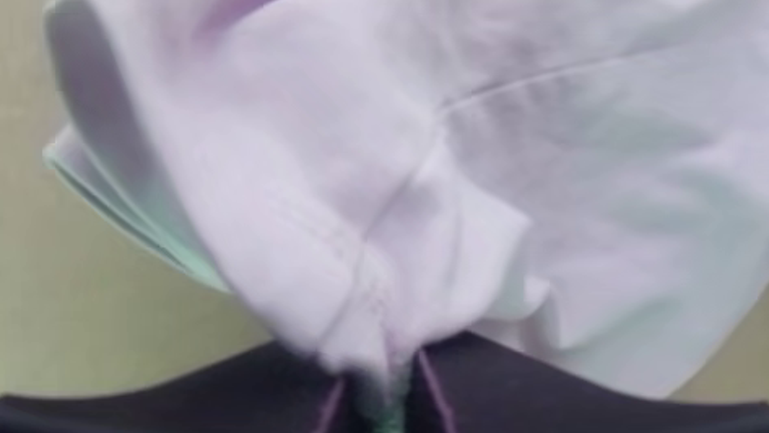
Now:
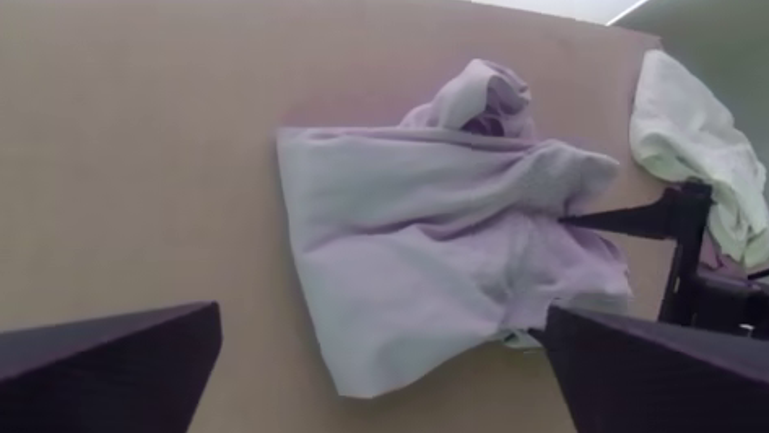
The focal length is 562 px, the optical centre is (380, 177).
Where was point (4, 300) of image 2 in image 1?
[28, 201]
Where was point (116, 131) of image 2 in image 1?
out of view
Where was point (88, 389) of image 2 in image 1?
on the gripper
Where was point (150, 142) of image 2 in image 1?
out of view
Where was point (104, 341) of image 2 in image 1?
on the gripper
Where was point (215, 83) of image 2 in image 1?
out of view
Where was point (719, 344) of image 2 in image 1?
on the gripper
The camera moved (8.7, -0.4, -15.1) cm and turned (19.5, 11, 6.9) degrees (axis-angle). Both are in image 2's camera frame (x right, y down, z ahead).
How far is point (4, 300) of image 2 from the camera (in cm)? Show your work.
Match in image 1: (28, 201)
Lens distortion: too large to triangulate
Depth: about 26.2 cm
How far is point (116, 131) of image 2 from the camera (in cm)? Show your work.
Match in image 1: out of view, so can't triangulate
Depth: about 33.4 cm
